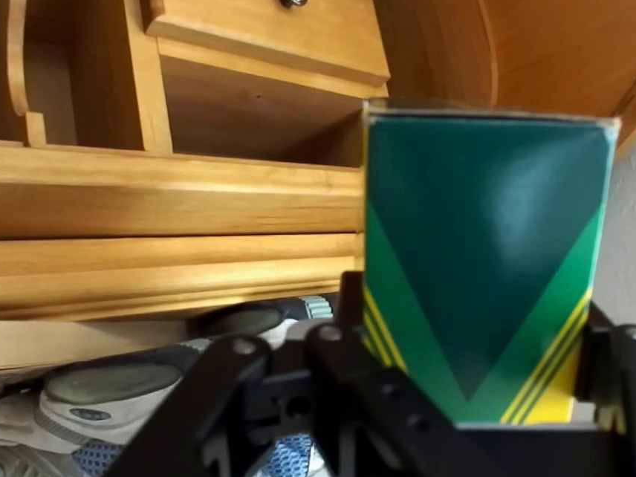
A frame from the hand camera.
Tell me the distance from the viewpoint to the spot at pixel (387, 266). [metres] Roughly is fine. 0.13
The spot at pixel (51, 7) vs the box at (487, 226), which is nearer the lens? box at (487, 226)
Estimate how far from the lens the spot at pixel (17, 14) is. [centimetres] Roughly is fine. 32
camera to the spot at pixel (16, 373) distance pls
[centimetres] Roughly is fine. 25
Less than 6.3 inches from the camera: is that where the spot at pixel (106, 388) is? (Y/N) N.
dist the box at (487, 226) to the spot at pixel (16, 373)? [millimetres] 220
